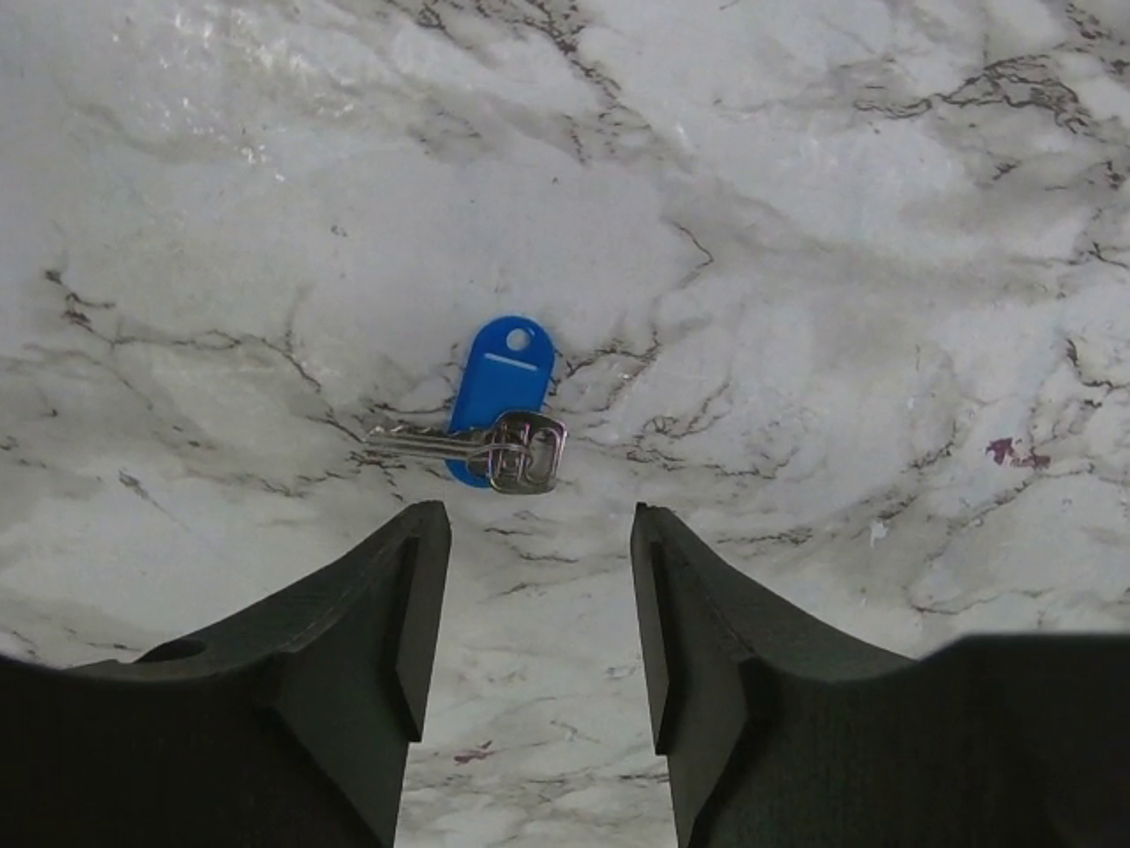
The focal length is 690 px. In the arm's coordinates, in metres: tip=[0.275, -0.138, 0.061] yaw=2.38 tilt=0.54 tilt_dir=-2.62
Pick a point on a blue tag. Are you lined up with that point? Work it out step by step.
Blue tag: at (512, 354)
Spot straight below the gripper: (519, 448)
Gap right in the image ≈ -0.001 m
Gap up in the image ≈ 0.025 m
Image right, in the arm's axes = (cos(yaw), sin(yaw)) = (cos(2.38), sin(2.38)) = (-0.724, 0.690)
Image up, in the arm's axes = (-sin(yaw), cos(yaw)) = (-0.690, -0.724)
Move = gap right × image right + gap up × image up = -0.001 × (-0.724, 0.690) + 0.025 × (-0.690, -0.724) = (-0.017, -0.019) m
New position = tip + move = (0.275, -0.138) + (-0.017, -0.019) = (0.258, -0.157) m
Distance to move = √((-0.017)² + (-0.019)²) = 0.025 m
Lined up (within 0.02 m)? 0.025 ≥ 0.02, so no
